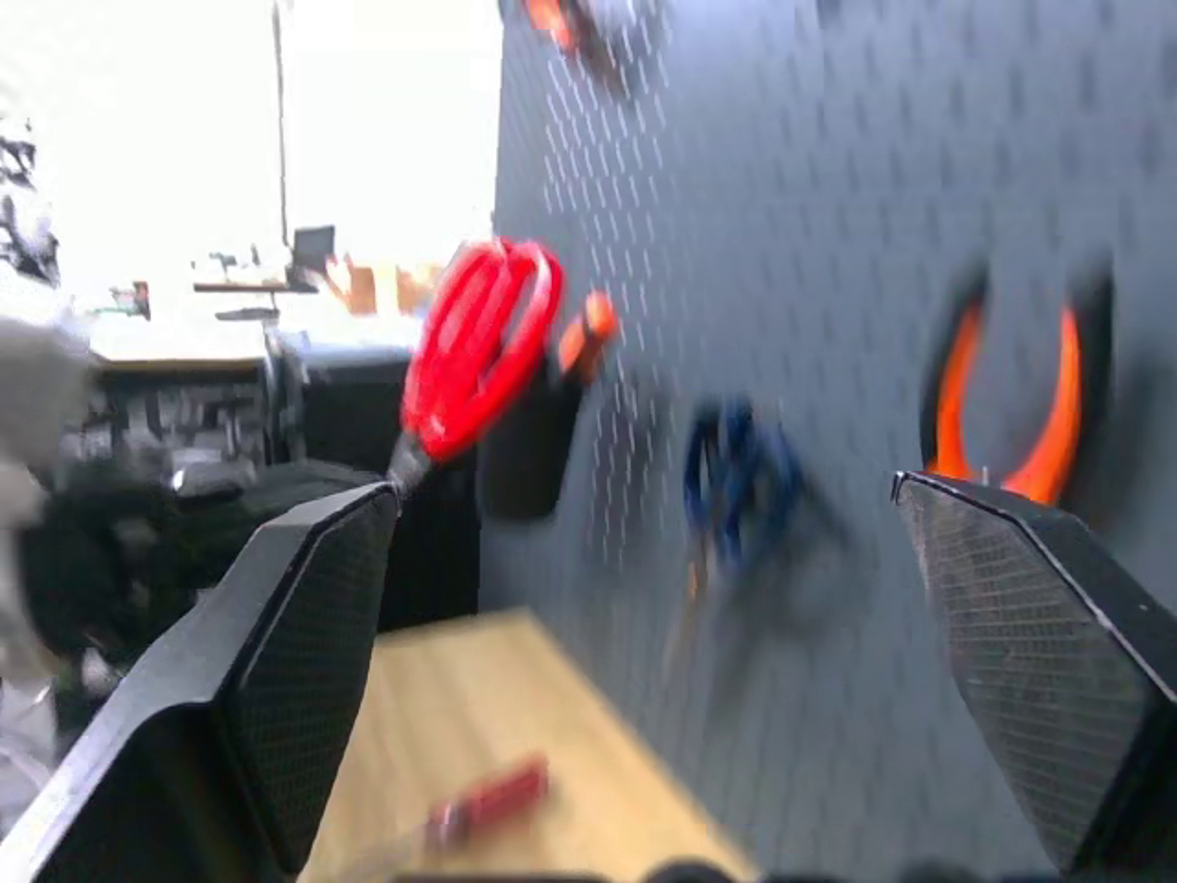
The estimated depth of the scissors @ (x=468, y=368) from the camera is 27.0 cm.
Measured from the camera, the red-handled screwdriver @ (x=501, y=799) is 45.5 cm away.
